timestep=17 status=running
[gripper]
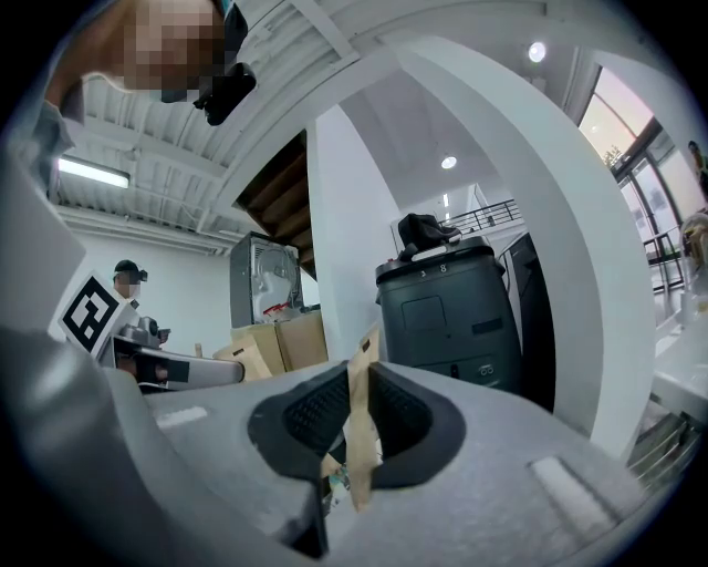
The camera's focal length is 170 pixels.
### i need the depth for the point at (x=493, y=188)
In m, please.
Around 4.65 m.

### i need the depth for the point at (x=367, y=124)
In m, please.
Around 3.59 m.

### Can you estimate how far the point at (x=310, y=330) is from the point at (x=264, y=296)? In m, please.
Around 0.85 m.

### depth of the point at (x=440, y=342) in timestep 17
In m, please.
Around 0.56 m.

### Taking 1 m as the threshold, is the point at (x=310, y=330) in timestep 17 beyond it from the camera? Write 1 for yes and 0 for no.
0

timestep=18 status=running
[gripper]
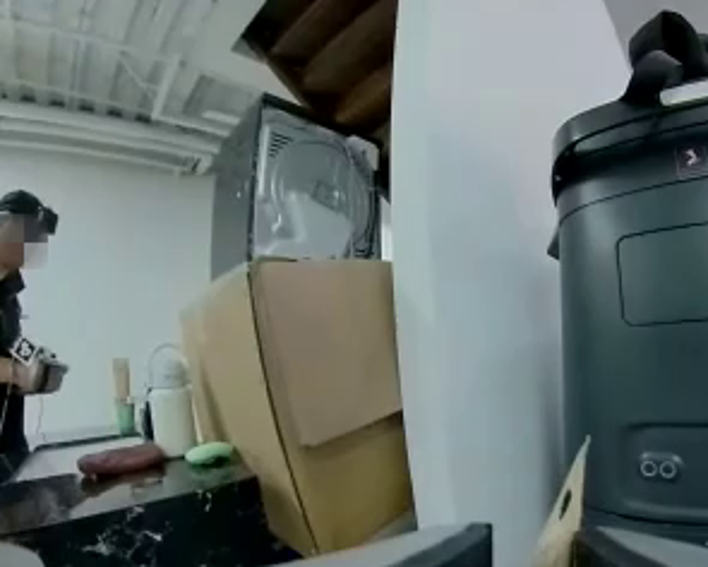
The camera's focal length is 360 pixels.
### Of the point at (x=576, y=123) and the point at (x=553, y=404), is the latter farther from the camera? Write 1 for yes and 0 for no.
1

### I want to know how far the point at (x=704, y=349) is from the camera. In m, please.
Around 0.28 m.

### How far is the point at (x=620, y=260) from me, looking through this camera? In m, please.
Around 0.38 m.

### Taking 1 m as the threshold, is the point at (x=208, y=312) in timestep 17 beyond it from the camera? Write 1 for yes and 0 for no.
1

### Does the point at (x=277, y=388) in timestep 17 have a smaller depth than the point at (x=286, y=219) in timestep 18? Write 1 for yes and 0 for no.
1

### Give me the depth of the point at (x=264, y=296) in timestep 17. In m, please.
Around 1.30 m.

